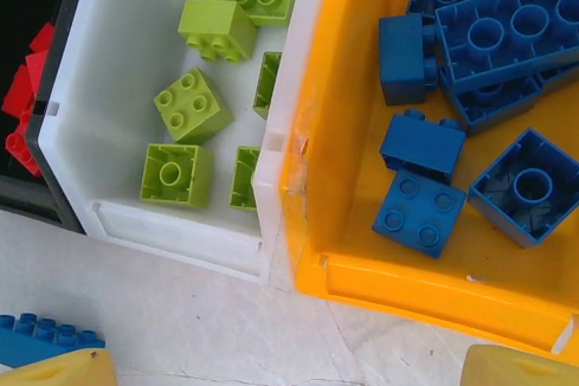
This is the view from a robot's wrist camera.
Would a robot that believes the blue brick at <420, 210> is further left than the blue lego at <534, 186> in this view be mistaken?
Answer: No.
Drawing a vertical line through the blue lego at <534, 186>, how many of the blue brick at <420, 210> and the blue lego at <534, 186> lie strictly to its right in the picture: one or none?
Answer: None.
